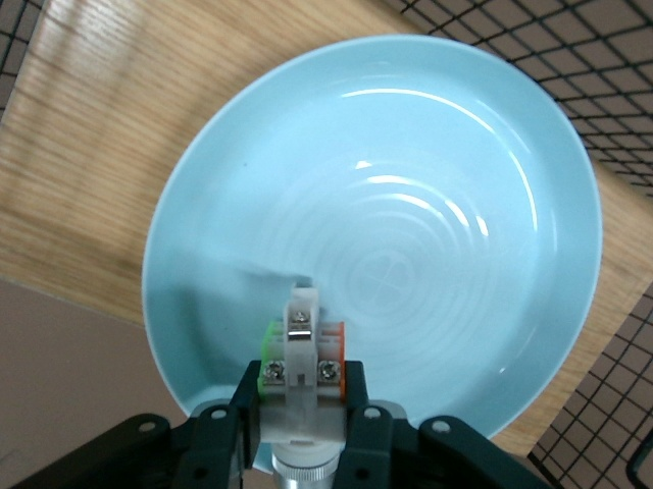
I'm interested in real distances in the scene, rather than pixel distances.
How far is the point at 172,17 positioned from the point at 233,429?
0.431ft

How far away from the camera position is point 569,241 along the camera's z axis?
0.564 ft

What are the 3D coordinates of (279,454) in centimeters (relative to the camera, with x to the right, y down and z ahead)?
(-1.8, 7.3, 13.9)

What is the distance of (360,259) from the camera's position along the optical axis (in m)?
0.162

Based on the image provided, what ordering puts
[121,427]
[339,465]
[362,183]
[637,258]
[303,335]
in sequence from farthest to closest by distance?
[637,258] > [362,183] > [303,335] > [121,427] > [339,465]

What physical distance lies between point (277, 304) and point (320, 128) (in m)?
0.070

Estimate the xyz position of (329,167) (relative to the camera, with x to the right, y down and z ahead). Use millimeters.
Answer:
(0, -30, 148)

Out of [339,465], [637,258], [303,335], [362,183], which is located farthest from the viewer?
[637,258]

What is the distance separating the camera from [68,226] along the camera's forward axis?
0.463ft

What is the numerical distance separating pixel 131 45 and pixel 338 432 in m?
0.146

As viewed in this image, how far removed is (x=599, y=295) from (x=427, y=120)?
0.138m

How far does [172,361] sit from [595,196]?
7.06 inches

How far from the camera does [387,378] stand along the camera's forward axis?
181 millimetres

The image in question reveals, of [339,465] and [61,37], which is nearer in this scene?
[339,465]

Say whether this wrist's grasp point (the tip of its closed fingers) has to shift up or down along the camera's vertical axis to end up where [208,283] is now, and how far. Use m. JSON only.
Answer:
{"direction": "up", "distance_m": 0.049}

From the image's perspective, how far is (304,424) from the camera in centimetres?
13.2

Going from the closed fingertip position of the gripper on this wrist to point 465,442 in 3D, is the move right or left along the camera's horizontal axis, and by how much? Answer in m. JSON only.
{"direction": "right", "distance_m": 0.046}

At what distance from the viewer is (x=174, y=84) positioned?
136 millimetres

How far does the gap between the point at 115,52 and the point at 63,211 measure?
5.8 cm

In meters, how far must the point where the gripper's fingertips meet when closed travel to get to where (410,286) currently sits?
0.065

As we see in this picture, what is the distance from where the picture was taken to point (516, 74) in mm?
139

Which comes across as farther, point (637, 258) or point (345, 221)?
point (637, 258)

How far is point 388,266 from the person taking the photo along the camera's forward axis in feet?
0.543

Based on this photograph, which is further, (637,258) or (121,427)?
(637,258)

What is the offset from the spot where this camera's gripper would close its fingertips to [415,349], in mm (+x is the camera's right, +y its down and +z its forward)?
(50, -16, 16)

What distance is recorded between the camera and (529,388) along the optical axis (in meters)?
0.184

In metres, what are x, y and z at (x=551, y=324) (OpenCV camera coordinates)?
(0.103, 0.035, 0.182)
